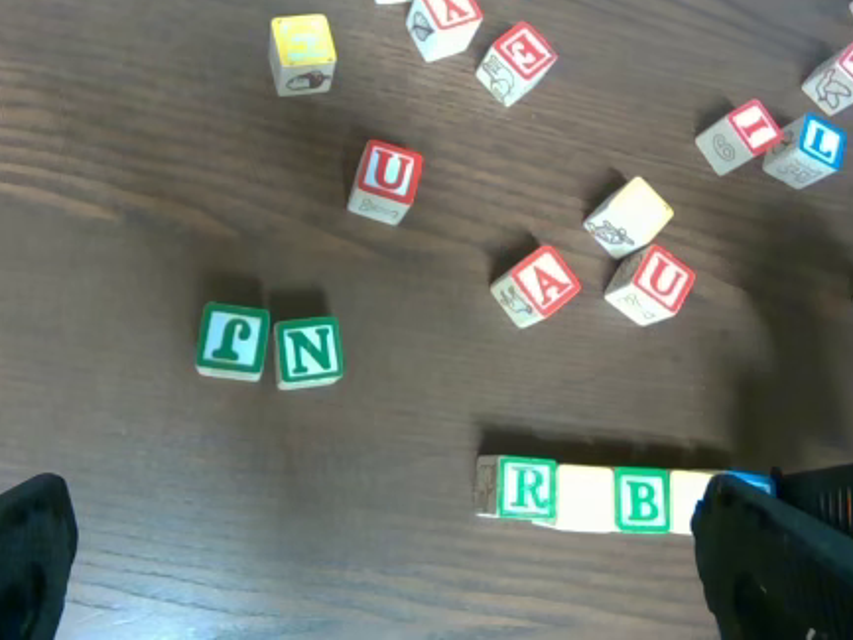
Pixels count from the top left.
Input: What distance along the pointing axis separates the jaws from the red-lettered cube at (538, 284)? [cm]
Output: 22.7 cm
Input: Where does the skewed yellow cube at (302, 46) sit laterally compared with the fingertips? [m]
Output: 0.040 m to the left
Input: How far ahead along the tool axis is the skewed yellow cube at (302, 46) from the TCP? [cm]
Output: 28.9 cm
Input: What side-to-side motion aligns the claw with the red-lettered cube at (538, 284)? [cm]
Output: 8.3 cm to the right
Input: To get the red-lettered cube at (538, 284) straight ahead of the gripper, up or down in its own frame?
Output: down
